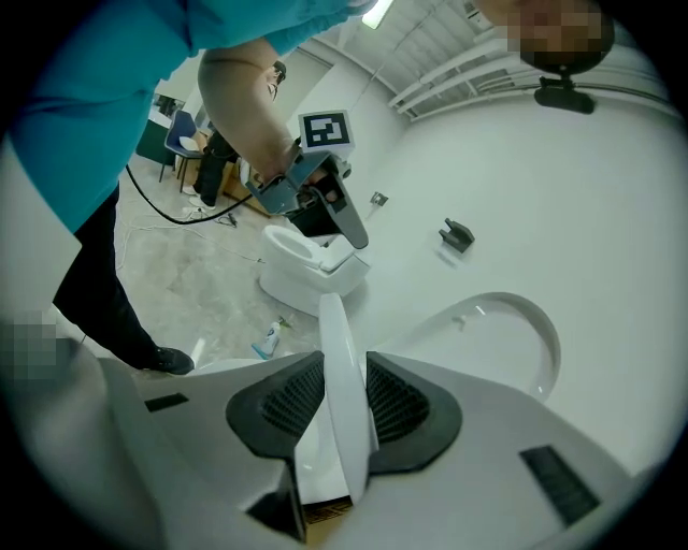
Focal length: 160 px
1. How do the point at (446,168) and the point at (361,198) compare, which is closer to the camera?
The point at (446,168)
2. Tell me the distance from the camera to the point at (345,125).
16.2 centimeters
3. In this picture, how far from the camera is the point at (354,181)?
239.0 centimeters
4. Estimate depth: the point at (275,269).
106.1 centimeters
5. How far apart are the point at (429,213) and the point at (226,144) in real space, point to point?
181.9 centimeters
6. What's the depth to the point at (226,144)?
102.4 centimeters
